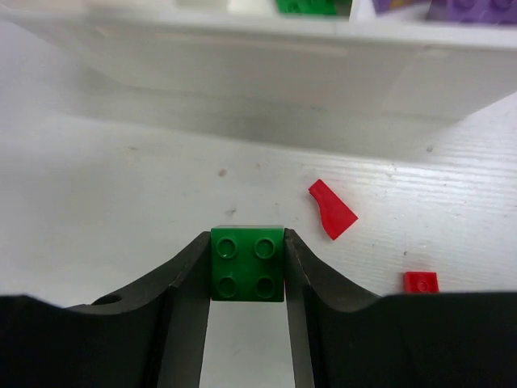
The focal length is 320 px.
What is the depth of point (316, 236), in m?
0.20
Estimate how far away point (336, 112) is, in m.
0.20
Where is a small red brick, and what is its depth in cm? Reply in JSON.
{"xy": [420, 282], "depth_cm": 17.6}
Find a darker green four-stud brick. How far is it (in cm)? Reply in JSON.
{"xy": [246, 266], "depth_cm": 12.9}
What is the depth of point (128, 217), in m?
0.23
